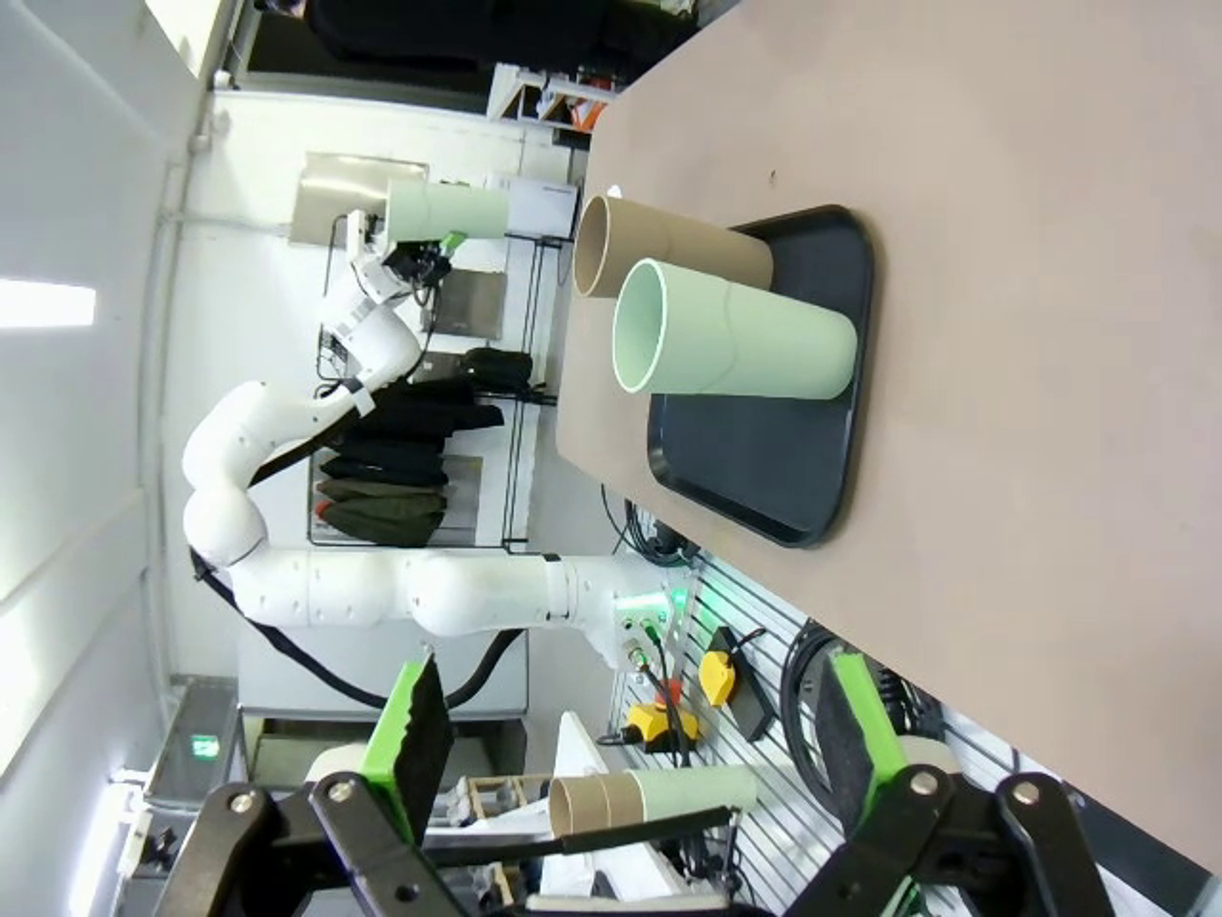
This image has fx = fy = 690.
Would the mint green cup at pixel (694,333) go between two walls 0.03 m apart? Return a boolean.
False
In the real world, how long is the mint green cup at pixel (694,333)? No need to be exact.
~0.17 m.
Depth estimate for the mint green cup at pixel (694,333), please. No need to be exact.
~0.41 m.
